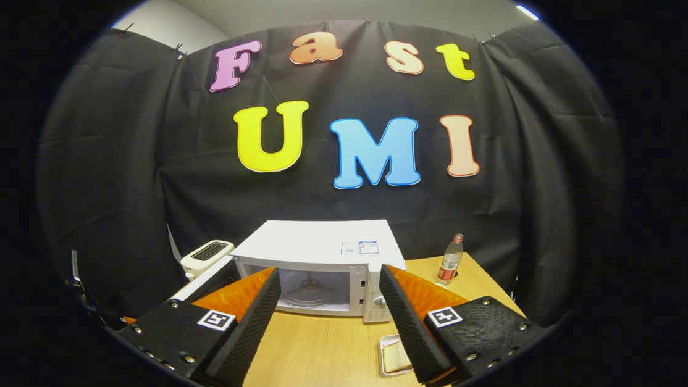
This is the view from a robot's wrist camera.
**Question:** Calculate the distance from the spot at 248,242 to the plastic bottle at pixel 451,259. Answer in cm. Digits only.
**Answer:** 62.7

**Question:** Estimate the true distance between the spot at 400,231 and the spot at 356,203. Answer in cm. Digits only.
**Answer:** 23.5

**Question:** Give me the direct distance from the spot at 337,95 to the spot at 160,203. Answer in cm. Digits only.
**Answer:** 93.4

